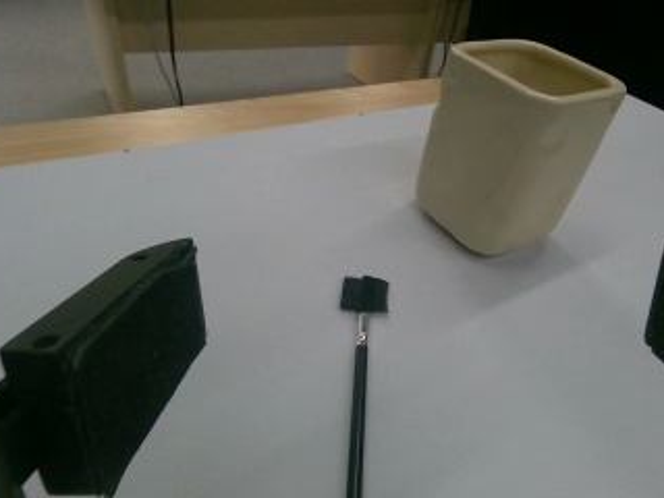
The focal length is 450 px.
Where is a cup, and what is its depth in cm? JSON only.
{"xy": [513, 146], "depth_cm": 23.2}
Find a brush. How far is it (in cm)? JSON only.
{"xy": [357, 395], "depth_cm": 19.7}
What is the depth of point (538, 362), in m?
0.23
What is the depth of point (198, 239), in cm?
26.0
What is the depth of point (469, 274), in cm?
27.3
